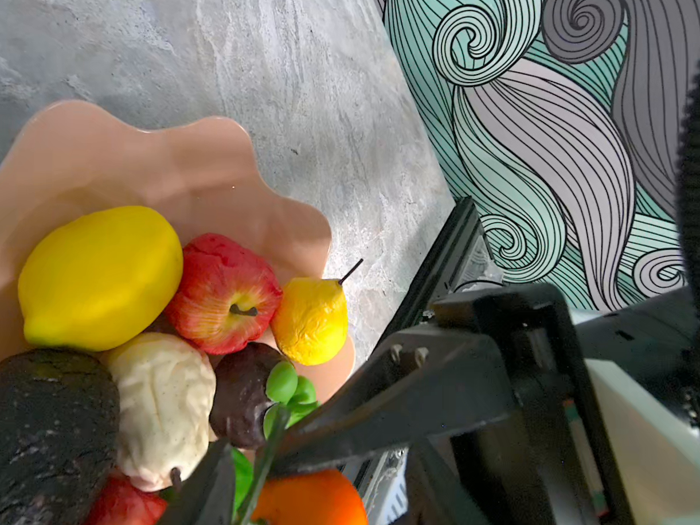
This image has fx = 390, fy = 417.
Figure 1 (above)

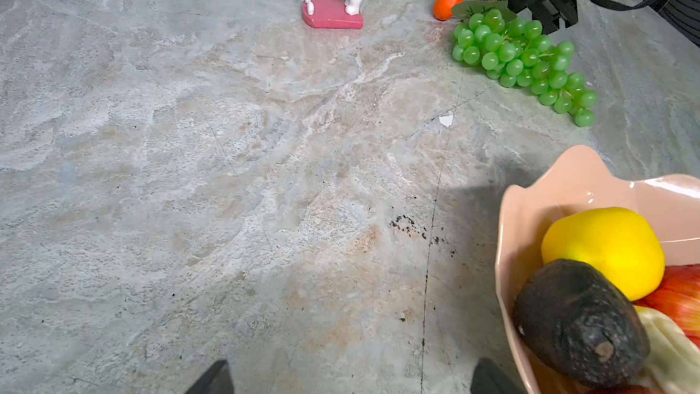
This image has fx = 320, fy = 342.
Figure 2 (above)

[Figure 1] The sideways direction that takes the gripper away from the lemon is right.
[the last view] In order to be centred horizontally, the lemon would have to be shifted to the left.
